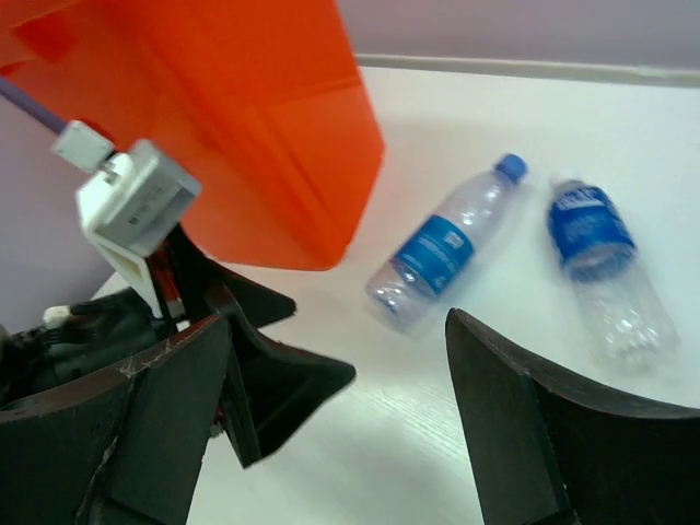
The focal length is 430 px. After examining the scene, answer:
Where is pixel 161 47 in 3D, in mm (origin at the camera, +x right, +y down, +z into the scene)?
(-134, -153, 300)

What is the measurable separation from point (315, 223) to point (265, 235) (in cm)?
6.4

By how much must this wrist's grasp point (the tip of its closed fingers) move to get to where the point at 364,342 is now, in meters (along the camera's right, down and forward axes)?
(0.019, 0.064, 0.318)

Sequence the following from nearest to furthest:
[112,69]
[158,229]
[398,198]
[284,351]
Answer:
[158,229], [284,351], [112,69], [398,198]

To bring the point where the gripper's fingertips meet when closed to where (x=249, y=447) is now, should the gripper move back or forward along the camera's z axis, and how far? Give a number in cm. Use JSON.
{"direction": "forward", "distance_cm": 7.2}

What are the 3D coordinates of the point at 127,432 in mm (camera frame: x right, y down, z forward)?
(-44, 33, 83)

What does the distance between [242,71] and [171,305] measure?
0.21 m

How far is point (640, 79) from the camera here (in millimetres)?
533

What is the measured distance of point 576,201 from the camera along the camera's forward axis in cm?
39.4

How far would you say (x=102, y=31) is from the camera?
282 millimetres

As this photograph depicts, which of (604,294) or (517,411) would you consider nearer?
(517,411)

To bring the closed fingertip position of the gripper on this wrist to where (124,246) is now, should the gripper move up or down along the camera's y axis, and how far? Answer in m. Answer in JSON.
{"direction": "up", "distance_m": 0.027}

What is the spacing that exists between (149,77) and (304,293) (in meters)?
0.30

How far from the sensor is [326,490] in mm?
397

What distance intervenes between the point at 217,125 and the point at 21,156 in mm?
440

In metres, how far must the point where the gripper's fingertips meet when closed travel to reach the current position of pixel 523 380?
0.07

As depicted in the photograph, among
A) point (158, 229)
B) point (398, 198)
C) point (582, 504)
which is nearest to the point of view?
point (582, 504)

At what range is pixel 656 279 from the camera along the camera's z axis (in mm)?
389

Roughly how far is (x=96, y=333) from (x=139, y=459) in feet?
0.50

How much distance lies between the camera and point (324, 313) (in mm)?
508

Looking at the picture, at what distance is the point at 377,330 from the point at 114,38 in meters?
0.34

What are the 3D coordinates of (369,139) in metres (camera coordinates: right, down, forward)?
(0.022, -0.165, 0.566)

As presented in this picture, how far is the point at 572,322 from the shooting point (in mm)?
396

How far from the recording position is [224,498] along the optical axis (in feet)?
1.41

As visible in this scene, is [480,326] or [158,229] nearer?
[480,326]

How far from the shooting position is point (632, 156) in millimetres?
468

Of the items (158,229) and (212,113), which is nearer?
(158,229)
